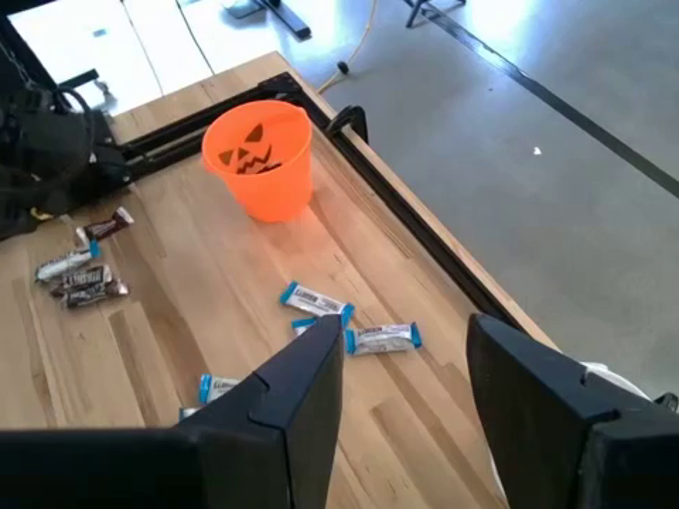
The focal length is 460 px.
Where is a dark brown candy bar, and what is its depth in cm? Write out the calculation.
Location: (99, 231)
Endpoints: (80, 238), (130, 213)
Size in pixels = sqrt((130 - 80)^2 + (238 - 213)^2) = 56 px
Real size ≈ 8.0 cm
Distance = focal length * real size / size in pixels = 460 * 8.0 / 56 = 65.7 cm
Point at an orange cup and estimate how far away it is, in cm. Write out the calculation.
Location: (256, 154)
Endpoints: (257, 101), (257, 218)
Size in pixels = 218 - 101 = 117 px
Real size ≈ 16.9 cm
Distance = focal length * real size / size in pixels = 460 * 16.9 / 117 = 66.4 cm
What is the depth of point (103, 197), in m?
0.72
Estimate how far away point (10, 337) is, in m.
0.59
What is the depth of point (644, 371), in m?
1.38
